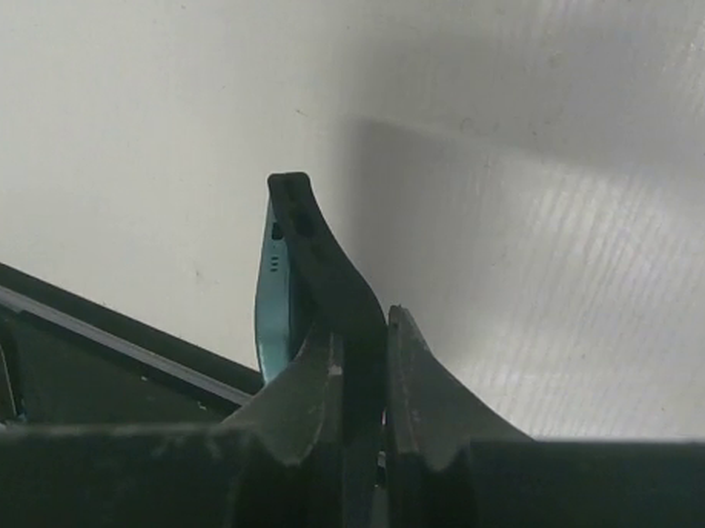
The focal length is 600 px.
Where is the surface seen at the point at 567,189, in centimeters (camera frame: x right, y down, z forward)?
(7.2, -2.5, 19.6)

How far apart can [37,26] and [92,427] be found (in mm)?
240

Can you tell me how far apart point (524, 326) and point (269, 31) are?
0.474 feet

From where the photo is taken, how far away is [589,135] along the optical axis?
0.611 ft

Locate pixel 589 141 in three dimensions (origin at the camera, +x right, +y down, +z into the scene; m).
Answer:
(0.075, -0.039, 0.187)

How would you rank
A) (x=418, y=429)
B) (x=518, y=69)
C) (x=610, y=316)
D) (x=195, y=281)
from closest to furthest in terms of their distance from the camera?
(x=418, y=429) → (x=518, y=69) → (x=610, y=316) → (x=195, y=281)

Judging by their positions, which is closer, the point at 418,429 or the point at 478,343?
the point at 418,429

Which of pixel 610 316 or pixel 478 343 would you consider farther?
pixel 478 343

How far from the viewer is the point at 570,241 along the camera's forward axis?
0.203m

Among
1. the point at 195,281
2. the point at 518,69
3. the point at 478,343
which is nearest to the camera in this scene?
the point at 518,69

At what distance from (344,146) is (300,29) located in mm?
44

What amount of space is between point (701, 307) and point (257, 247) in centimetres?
17.4

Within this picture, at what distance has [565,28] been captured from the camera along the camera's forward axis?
0.176m

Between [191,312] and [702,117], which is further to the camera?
[191,312]

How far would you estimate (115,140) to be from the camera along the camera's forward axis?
0.273 m

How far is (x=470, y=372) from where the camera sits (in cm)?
24.5

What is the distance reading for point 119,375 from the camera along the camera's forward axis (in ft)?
1.137

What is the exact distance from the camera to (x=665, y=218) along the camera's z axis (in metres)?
0.187

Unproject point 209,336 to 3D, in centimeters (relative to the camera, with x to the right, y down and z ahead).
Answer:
(-7.1, 3.6, 30.3)

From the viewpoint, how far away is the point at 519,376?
0.773 feet

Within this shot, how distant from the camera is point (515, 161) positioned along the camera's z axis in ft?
0.655

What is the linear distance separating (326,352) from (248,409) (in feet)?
0.087

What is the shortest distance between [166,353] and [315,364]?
0.240 metres
